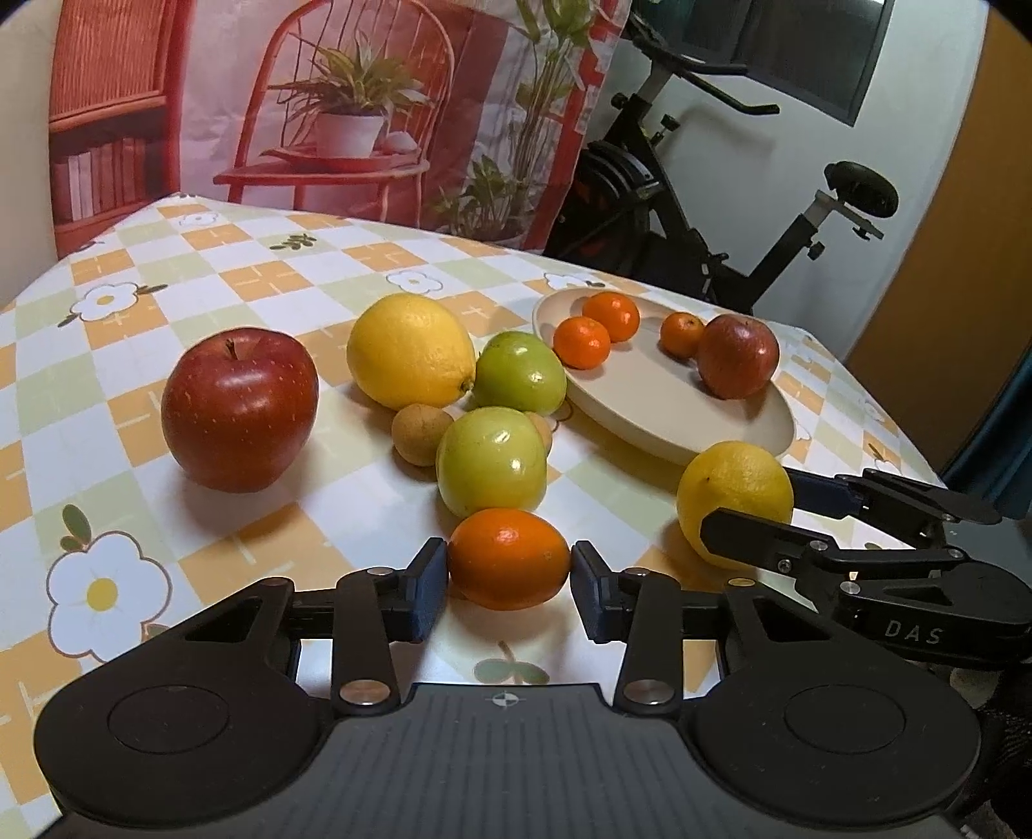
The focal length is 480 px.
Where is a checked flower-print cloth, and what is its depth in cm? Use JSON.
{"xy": [117, 530], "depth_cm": 14.1}
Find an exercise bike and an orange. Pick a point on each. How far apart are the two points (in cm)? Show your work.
Exercise bike: pixel (783, 250), depth ≈ 100.0 cm
Orange: pixel (508, 559), depth ≈ 13.4 cm
Gap across the image ≈ 85.1 cm
Depth gap = 100.0 − 13.4 = 86.6 cm
Distance = √(gap across the image² + depth gap²) = √(85.1² + 86.6²) = 121.4 cm
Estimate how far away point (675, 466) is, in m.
0.263
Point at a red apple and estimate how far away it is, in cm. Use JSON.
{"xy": [240, 408], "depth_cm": 14.2}
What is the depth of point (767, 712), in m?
0.051
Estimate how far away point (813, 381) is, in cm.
44.8
